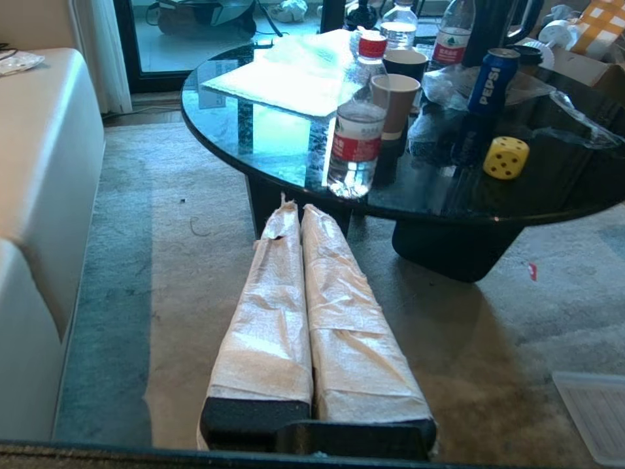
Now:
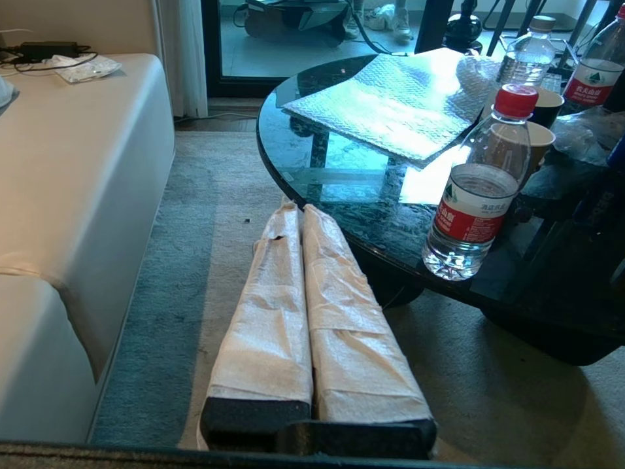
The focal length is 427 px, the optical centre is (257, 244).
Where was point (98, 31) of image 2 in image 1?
[14, 29]
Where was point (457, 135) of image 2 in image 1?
[353, 94]
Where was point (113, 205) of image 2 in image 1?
[56, 179]
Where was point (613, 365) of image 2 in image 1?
[499, 279]
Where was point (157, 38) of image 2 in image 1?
[75, 34]
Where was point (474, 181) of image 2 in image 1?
[355, 114]
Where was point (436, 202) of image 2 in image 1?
hidden
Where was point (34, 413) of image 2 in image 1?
[14, 348]
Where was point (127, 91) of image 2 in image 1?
[53, 82]
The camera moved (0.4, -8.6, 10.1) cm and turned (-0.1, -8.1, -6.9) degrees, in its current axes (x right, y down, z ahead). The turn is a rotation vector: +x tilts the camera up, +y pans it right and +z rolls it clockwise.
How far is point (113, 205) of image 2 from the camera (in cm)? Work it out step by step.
Same point in image 1: (56, 179)
Lens distortion: small
Without the rotation = (56, 179) rotated by (0.1, 8.1, 6.9) degrees = (134, 163)
Shift in y = 163 - 205 = -42 px
Pixels from centre = 163 - 244 = -81 px
Depth = (focal length · move down - pixels from centre · move ahead) / shift = (427 · (-8.6) - (-81) · 10.1) / (-42) = (-3672.2 - (-818.1)) / (-42) = -2854.1 / (-42) = 68.0 cm
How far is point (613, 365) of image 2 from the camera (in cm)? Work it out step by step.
Same point in image 1: (499, 279)
Lens distortion: small
Without the rotation = (499, 279) rotated by (0.1, 8.1, 6.9) degrees = (579, 317)
Shift in y = 317 - 365 = -48 px
Pixels from centre = 317 - 244 = 73 px
Depth = (focal length · move down - pixels from centre · move ahead) / shift = (427 · (-8.6) - 73 · 10.1) / (-48) = (-3672.2 - 737.3) / (-48) = -4409.5 / (-48) = 91.9 cm
